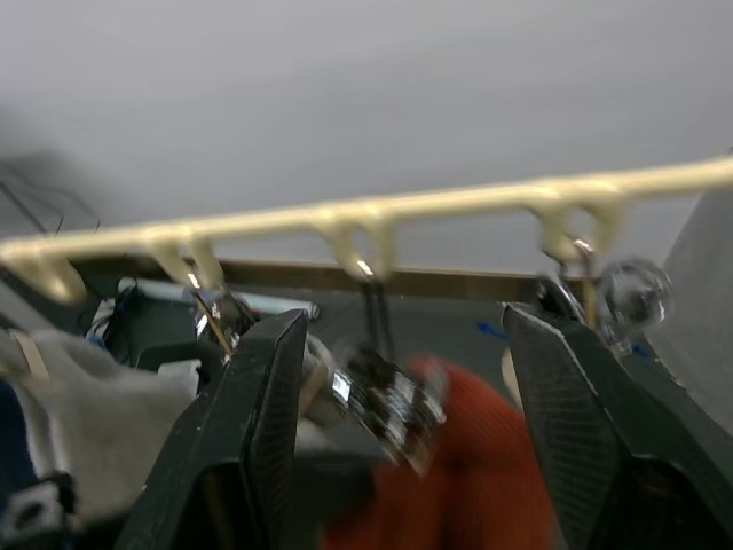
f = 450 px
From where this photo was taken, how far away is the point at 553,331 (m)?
approximately 0.082m
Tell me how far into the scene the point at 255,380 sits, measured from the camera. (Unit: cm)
approximately 7.2cm
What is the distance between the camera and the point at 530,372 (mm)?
approximately 92mm
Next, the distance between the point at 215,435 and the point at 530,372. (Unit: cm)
approximately 6.2cm
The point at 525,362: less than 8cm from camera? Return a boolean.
false
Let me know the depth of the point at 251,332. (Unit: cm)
approximately 8.7cm
